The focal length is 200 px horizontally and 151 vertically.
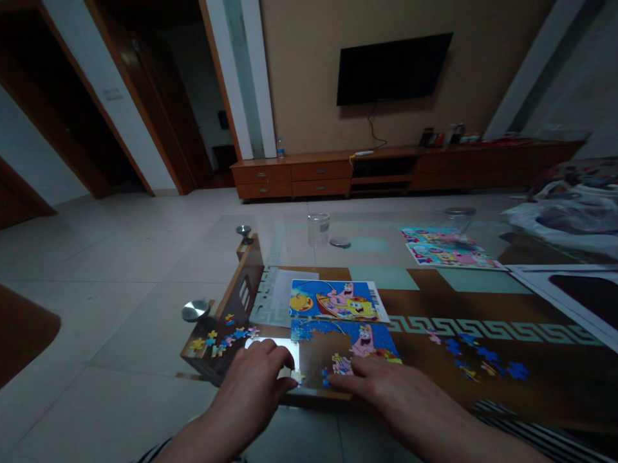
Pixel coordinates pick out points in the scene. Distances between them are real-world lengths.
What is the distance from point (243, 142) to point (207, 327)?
6.219 feet

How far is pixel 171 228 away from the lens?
150.0 centimetres

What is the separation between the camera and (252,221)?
1527mm

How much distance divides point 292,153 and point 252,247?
149.0 centimetres

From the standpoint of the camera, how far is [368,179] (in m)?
1.712

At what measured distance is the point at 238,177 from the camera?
62.59 inches

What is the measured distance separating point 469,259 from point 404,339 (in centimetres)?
37.1

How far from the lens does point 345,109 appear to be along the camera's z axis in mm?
1649

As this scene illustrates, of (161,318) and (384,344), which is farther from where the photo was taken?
(161,318)

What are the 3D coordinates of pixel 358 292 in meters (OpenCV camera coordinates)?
(0.091, 0.156, 0.415)

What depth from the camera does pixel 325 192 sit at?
1.736 meters

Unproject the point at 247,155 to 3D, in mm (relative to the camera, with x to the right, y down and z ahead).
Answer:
(-565, -933, 1768)

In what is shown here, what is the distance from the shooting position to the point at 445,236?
0.610 m

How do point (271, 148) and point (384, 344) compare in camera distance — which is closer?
point (384, 344)

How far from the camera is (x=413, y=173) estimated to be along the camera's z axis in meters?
1.712

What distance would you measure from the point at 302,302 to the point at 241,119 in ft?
6.338

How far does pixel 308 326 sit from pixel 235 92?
2.065 metres

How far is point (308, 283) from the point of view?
430 millimetres

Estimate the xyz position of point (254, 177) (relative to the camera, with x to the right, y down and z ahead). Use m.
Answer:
(-0.450, -0.592, 1.590)

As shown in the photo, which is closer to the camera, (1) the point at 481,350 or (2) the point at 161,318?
(1) the point at 481,350

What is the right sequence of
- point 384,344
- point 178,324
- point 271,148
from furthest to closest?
point 271,148 > point 178,324 > point 384,344

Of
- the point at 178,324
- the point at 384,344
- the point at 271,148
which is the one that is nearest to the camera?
the point at 384,344

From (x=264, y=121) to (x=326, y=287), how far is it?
1856 millimetres
